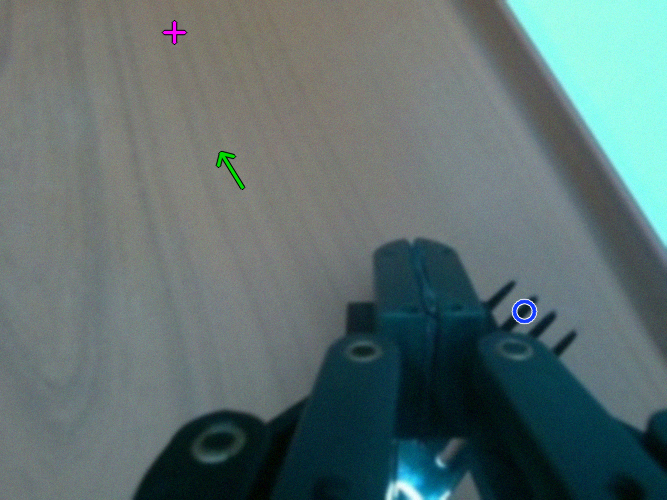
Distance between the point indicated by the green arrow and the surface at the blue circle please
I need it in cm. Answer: 9.4 cm
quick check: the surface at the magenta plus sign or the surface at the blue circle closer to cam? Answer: the surface at the blue circle
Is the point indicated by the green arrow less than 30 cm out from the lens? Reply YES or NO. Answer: YES
